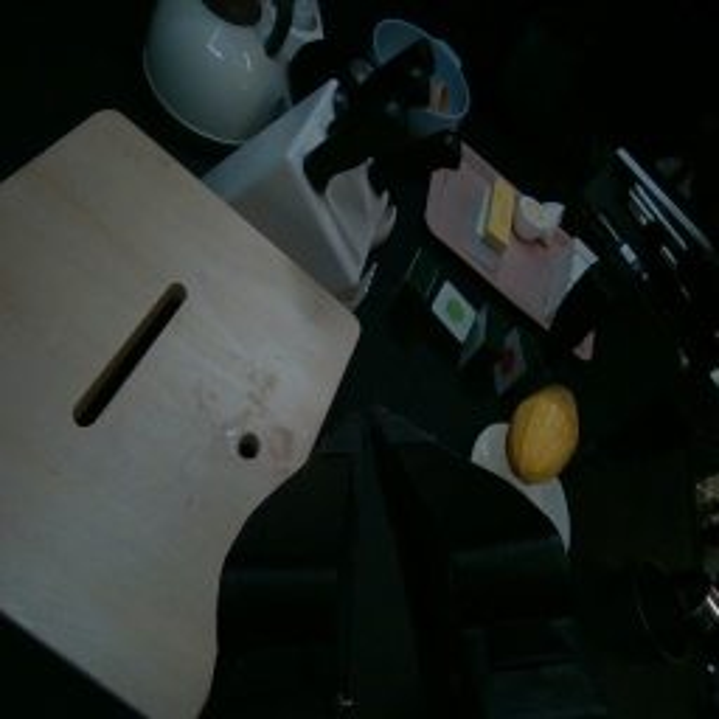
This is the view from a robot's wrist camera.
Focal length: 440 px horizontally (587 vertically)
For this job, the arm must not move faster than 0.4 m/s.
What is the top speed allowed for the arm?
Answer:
0.4 m/s
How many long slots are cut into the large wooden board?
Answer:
There is one long slot.
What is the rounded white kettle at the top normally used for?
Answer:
Boiling water
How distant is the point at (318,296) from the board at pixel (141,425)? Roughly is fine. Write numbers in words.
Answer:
ninety-eight millimetres
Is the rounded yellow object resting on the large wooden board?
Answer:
No, it is not on the wooden board.
